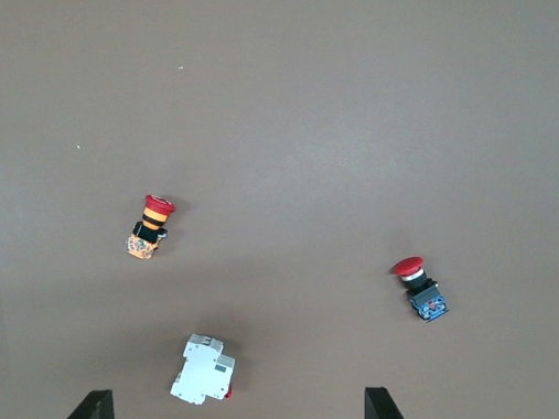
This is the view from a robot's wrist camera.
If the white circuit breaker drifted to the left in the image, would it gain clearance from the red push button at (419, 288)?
yes
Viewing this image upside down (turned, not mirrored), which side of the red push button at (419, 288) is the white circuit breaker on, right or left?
right
